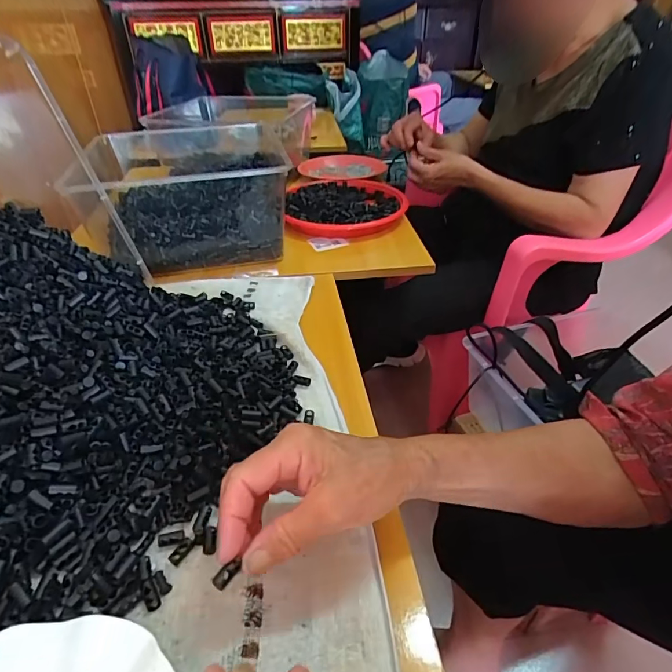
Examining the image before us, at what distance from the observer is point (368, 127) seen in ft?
5.364

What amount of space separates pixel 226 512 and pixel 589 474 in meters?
0.265

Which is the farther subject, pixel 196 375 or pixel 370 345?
pixel 370 345

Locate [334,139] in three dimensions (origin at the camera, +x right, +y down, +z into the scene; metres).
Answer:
(-0.006, -0.750, 1.680)

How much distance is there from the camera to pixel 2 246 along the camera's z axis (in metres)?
0.445

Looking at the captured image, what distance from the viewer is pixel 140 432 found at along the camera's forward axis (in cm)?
37.5

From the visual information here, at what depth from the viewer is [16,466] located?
1.054 ft

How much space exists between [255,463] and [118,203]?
62.6cm

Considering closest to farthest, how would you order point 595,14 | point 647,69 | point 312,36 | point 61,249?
point 61,249 → point 647,69 → point 595,14 → point 312,36

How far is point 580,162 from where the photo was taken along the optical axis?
28.84 inches

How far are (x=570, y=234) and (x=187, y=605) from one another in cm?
81.8

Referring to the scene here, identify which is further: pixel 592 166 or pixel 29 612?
pixel 592 166

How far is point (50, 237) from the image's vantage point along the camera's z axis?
0.467m

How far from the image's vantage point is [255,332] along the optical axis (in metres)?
0.515

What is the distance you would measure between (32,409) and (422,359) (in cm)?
92.9

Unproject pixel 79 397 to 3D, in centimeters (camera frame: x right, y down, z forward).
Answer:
(-21.7, 5.2, 37.1)

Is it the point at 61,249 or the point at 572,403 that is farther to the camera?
the point at 572,403

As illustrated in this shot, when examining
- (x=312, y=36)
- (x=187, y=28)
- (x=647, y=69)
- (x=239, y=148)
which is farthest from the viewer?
(x=312, y=36)

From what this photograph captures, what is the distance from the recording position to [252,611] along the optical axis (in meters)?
0.286

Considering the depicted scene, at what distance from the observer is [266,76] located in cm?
193.1

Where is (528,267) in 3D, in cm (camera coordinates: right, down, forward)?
(30.6, -11.0, 70.1)

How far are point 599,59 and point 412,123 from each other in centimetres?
31.2

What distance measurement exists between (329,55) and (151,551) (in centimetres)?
213.5
